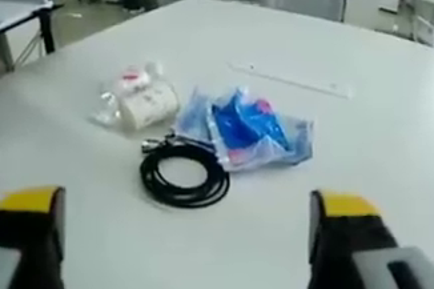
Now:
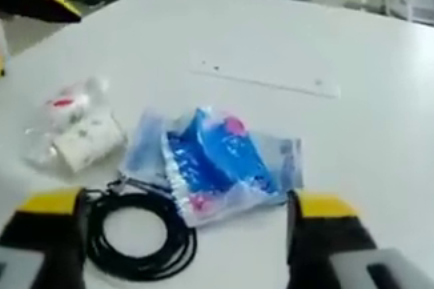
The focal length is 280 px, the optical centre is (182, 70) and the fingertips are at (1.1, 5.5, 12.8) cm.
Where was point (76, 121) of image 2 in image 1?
[141, 91]
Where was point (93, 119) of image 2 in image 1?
[156, 89]
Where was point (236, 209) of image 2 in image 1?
[261, 160]
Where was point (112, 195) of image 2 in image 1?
[167, 145]
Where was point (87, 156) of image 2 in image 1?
[147, 117]
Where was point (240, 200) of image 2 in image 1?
[265, 154]
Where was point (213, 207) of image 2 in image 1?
[244, 157]
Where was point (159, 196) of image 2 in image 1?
[202, 150]
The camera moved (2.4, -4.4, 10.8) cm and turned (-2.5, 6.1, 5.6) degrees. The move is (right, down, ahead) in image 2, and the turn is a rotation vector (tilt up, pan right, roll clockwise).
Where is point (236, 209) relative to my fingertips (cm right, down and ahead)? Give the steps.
Same point in image 1: (261, 160)
Lens distortion: too large to triangulate
Depth ≈ 25.0 cm
Right of the camera ≈ 5.4 cm
Down from the camera ≈ 13.9 cm
Offset = (right, down, depth) - fingertips = (5.4, 13.9, 25.0) - (1.1, 5.5, 12.8) = (4.3, 8.4, 12.2) cm
Would the fingertips close on that exact spot? no
